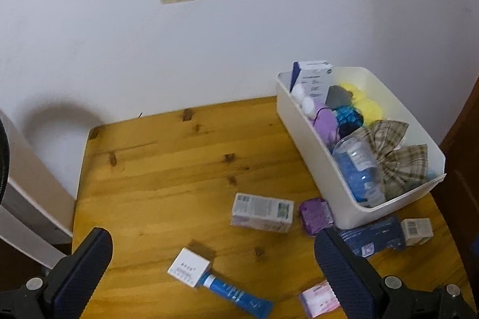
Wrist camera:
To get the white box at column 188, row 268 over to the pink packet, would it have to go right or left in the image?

right

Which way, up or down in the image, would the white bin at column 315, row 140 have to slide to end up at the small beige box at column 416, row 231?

down

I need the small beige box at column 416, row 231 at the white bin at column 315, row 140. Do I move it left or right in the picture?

left

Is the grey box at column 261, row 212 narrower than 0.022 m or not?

no

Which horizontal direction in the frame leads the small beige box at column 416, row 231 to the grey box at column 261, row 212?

left

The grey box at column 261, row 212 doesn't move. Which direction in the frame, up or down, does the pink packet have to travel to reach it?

up

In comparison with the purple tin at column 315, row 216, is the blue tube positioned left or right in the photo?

left

